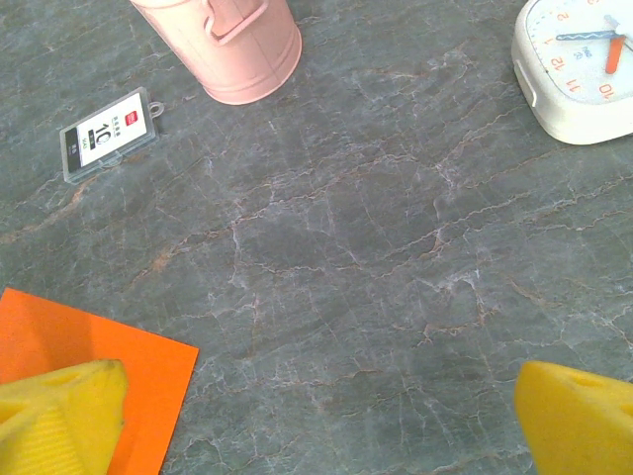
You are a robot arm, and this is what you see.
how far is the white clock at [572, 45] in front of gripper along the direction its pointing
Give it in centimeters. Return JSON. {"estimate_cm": 16.7}
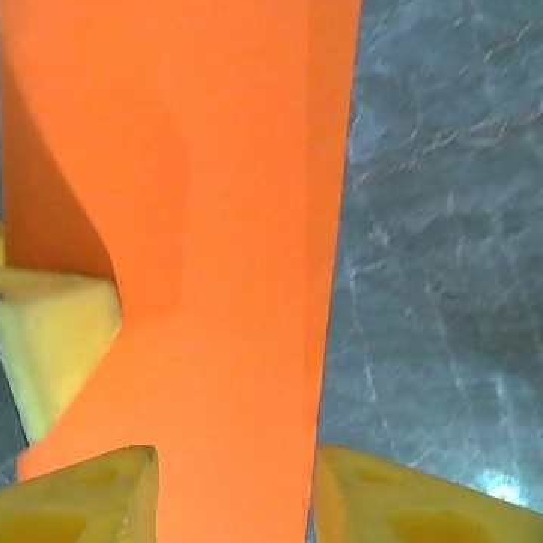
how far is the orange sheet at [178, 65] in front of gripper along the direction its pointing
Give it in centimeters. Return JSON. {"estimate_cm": 8.0}
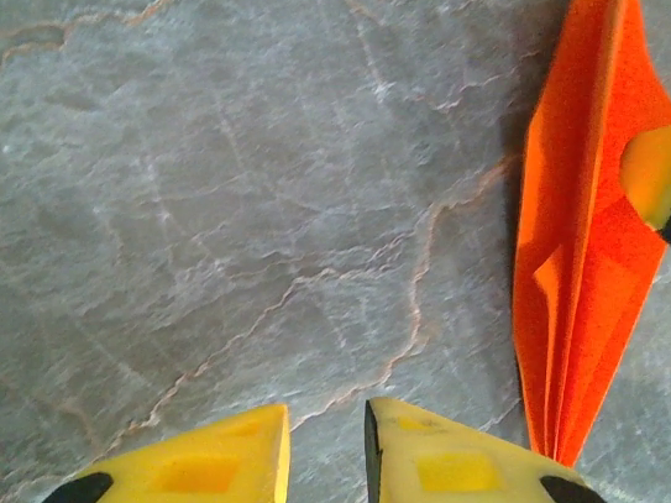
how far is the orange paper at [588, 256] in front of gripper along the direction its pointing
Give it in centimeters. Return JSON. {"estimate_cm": 9.6}
